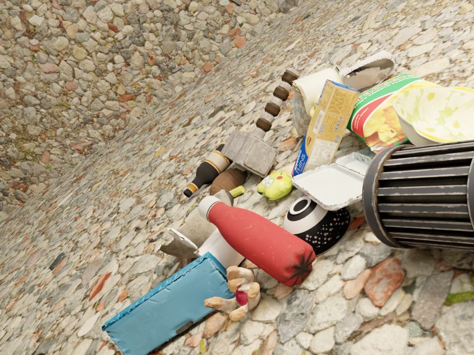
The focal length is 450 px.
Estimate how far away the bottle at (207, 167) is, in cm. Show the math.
Edges: (183, 194), (223, 155)
Actual size parallel to the image plane ≈ 15.5 cm
Size in the image = √((223 - 183)² + (194 - 155)²) = 56 px
Distance = focal length × actual size / size in the image = 450 × 15.5 / 56 = 124.6 cm
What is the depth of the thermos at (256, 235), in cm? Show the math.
Edges: (201, 200), (310, 273)
Actual size parallel to the image plane ≈ 21.8 cm
Size in the image = √((310 - 201)² + (273 - 200)²) = 131 px
Distance = focal length × actual size / size in the image = 450 × 21.8 / 131 = 74.9 cm
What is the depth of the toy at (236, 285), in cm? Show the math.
Edges: (250, 269), (221, 311)
Actual size parallel to the image plane ≈ 8.2 cm
Size in the image = √((250 - 221)² + (311 - 269)²) = 51 px
Distance = focal length × actual size / size in the image = 450 × 8.2 / 51 = 72.4 cm
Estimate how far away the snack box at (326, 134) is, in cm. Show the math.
Edges: (330, 80), (293, 176)
Actual size parallel to the image plane ≈ 19.9 cm
Size in the image = √((330 - 293)² + (176 - 80)²) = 103 px
Distance = focal length × actual size / size in the image = 450 × 19.9 / 103 = 86.9 cm
